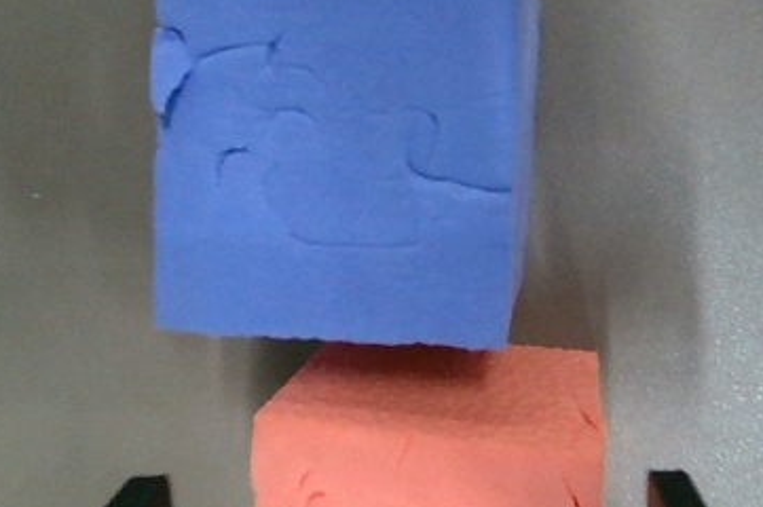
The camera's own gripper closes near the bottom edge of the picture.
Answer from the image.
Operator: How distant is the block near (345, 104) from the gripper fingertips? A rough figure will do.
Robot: 0.08 metres
